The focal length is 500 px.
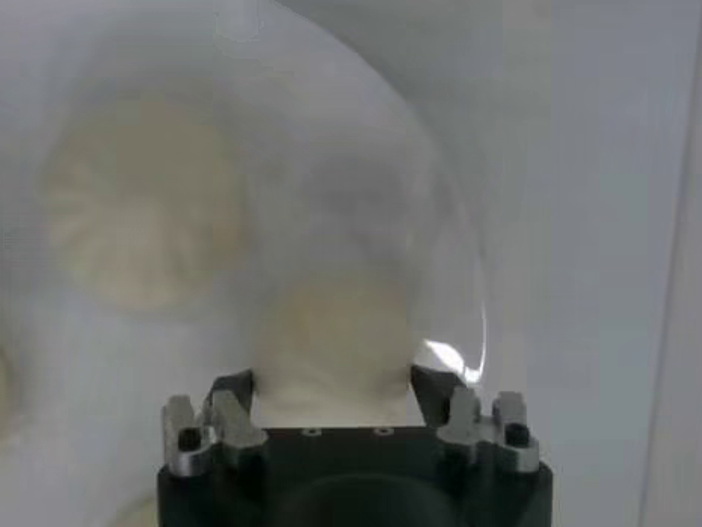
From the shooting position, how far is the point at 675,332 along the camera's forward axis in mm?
330

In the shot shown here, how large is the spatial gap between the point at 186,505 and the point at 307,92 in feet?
0.536

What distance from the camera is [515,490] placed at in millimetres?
145

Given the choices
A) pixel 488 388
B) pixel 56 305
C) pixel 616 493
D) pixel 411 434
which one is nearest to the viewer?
pixel 411 434

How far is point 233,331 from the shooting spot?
222 millimetres

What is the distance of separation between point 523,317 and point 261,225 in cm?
15.7

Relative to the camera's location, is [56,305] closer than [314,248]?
Yes

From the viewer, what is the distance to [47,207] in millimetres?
187

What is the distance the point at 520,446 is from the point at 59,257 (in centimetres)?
18.2

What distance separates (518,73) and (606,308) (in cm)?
14.7

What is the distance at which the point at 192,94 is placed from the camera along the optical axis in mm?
201

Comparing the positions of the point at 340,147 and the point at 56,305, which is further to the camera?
the point at 340,147

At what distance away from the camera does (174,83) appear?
197 millimetres

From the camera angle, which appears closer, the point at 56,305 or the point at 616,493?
the point at 56,305

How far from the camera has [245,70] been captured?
0.203 metres

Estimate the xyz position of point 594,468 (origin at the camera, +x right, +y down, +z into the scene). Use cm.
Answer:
(14.9, 12.6, 31.5)

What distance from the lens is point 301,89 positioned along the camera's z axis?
21.2 centimetres

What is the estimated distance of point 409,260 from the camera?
0.247m

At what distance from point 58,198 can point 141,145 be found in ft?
0.127

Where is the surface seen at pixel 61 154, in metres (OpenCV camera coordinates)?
(-0.114, -0.043, 0.187)

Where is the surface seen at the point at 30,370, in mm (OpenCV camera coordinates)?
(-131, 44, 192)

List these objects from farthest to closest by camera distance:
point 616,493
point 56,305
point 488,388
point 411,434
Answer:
point 616,493 → point 488,388 → point 56,305 → point 411,434

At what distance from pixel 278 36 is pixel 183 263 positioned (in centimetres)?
10.2
